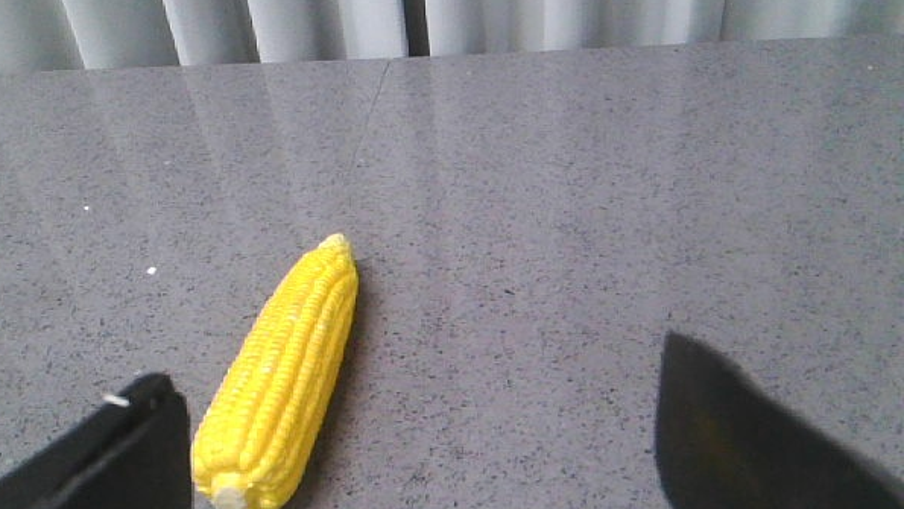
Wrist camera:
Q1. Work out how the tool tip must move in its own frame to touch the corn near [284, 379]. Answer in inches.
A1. left 2.4 in, down 4.5 in, forward 7.4 in

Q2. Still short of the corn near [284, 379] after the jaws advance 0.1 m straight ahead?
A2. yes

